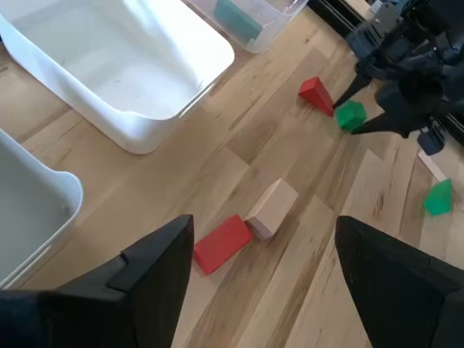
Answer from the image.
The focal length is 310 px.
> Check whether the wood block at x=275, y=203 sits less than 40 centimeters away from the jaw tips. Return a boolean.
true
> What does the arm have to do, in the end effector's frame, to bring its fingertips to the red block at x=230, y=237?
left by 2.2 centimeters / down by 10.9 centimeters / forward by 17.8 centimeters
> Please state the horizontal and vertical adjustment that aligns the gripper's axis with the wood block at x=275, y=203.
right by 2.4 centimeters / down by 8.5 centimeters
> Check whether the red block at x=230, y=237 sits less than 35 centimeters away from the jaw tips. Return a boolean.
true
